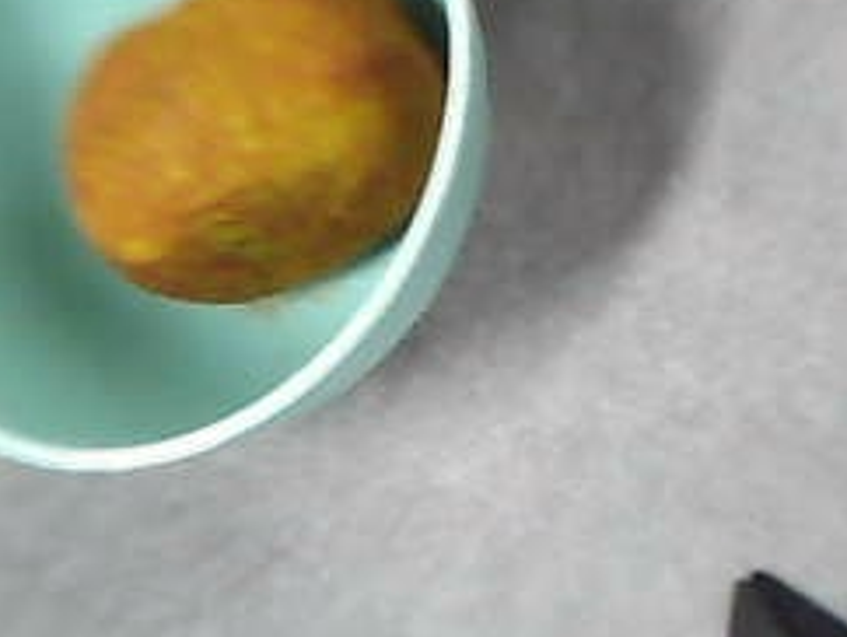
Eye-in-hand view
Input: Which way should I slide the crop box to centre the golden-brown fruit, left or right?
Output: left
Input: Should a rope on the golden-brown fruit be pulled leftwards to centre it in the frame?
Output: no
